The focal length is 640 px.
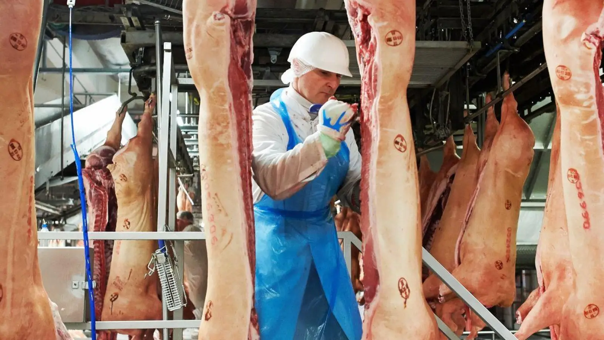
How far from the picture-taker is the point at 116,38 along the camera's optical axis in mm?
8531

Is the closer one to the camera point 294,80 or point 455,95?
point 294,80

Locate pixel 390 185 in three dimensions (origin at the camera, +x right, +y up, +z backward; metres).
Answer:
(0.29, -0.05, -2.11)

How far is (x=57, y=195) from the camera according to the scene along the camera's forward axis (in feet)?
41.0

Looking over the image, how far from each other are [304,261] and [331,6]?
3.55m

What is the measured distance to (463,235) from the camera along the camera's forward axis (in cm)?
432

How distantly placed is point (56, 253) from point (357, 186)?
1.63 metres

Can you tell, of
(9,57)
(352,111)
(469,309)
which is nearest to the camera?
(9,57)

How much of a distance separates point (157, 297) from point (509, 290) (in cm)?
239

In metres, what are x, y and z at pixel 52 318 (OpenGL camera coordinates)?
(-0.73, -0.43, -1.87)

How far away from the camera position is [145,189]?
4.73 meters

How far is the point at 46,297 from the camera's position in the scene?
1.89m

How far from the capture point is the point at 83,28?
5812 millimetres

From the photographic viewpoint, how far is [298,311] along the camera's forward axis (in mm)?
2559

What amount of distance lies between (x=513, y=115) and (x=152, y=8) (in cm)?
257

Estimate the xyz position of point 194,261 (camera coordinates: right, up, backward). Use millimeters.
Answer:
(-1057, -894, -6312)

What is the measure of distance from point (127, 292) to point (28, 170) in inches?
105

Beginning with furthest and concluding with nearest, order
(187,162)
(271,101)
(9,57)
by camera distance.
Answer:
(187,162) → (271,101) → (9,57)

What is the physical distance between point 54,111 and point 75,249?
7017mm

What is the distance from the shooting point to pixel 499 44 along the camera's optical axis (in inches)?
175

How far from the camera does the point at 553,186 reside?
2.77 metres

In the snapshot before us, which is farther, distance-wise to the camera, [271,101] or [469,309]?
[469,309]

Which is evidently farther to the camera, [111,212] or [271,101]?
[111,212]
